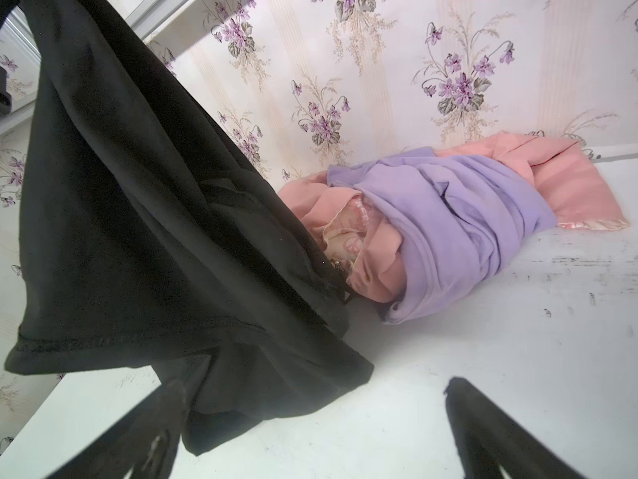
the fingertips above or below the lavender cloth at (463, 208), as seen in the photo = below
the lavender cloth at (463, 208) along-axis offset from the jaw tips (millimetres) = 213
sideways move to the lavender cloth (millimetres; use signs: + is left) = -169
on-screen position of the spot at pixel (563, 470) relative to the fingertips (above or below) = below
